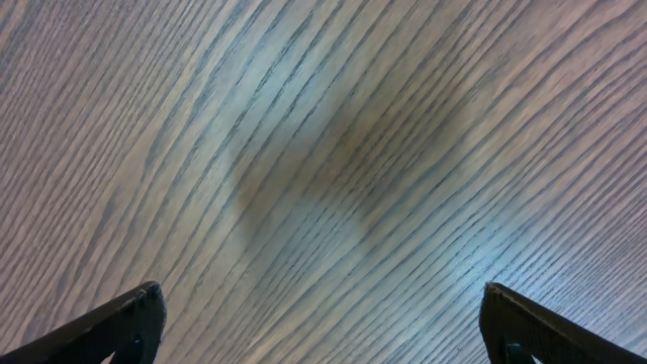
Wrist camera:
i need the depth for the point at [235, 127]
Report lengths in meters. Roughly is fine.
Somewhere near 0.15 meters.

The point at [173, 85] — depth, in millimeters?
That's 148 millimeters.

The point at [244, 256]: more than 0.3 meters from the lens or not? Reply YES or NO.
NO

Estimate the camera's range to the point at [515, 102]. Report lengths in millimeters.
Close to 144 millimeters.

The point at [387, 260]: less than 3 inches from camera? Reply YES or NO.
NO

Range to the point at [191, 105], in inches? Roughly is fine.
Roughly 6 inches from the viewpoint.

